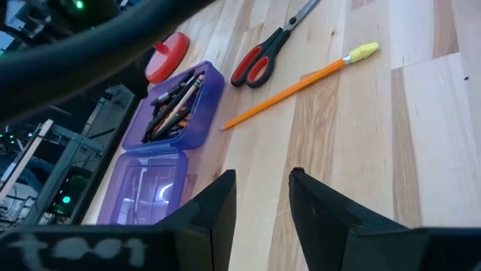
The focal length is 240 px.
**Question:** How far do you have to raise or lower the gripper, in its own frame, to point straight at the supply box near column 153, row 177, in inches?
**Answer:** down 5.2 in

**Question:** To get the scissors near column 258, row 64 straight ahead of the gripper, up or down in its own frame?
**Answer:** up

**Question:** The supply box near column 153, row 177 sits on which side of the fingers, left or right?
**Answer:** left

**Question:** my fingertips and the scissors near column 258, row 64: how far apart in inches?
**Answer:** 9.8 in

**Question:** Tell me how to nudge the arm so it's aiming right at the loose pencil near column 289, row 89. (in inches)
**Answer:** right 1.7 in / up 0.5 in

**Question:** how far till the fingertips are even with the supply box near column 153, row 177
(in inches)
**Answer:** 9.4 in

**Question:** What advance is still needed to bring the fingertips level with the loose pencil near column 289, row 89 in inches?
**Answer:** 6.9 in

